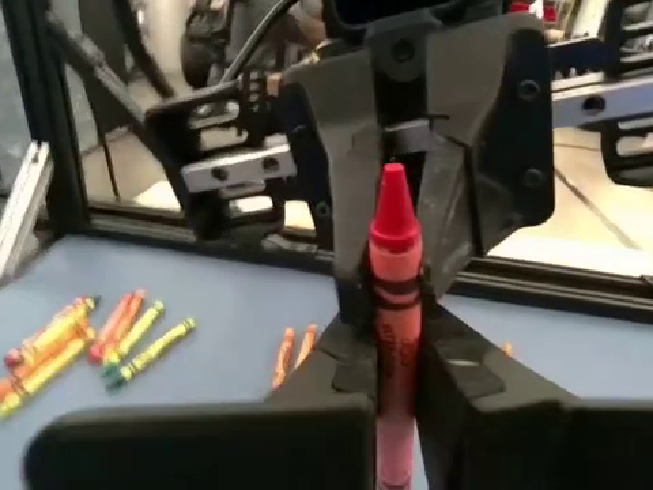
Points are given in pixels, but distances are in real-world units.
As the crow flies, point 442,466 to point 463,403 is 1.9 centimetres.
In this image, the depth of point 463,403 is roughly 6.2 centimetres.
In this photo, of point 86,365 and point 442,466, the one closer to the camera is point 442,466.
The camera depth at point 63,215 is 51.7 centimetres.
